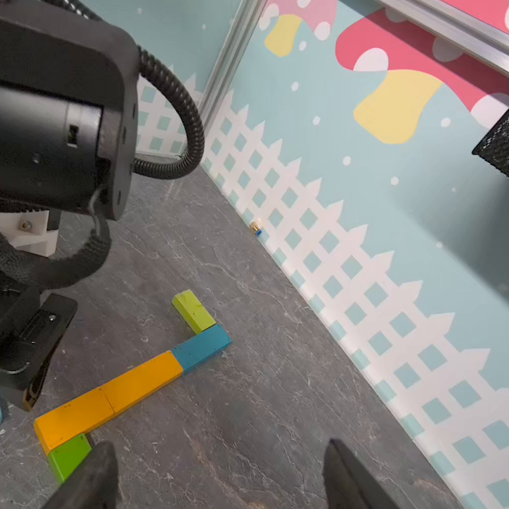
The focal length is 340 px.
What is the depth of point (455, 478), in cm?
53.2
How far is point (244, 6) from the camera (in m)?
0.67
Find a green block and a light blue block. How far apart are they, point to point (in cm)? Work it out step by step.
Green block: at (187, 304), depth ~ 46.4 cm
Light blue block: at (211, 342), depth ~ 43.7 cm
Difference in the image plane ~ 5.5 cm
Depth difference = 46.4 - 43.7 = 2.7 cm
Straight-line distance = sqrt(difference in the image plane**2 + depth difference**2) = sqrt(5.5**2 + 2.7**2) = 6.1 cm
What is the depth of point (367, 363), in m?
0.61
